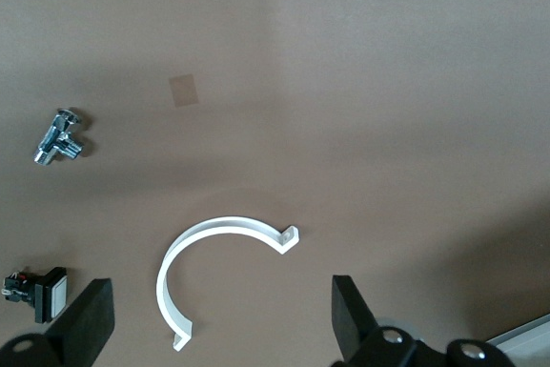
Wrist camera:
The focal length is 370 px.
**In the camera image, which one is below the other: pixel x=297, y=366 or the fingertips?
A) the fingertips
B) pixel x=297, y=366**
B)

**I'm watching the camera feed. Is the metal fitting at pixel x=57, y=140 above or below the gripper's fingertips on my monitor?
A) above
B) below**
A)

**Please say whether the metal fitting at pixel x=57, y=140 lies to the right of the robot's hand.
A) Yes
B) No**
B)

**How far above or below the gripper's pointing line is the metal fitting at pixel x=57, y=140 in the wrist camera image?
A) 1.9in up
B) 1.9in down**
A)

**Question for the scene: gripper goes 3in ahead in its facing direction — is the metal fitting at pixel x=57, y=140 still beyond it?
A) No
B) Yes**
B)

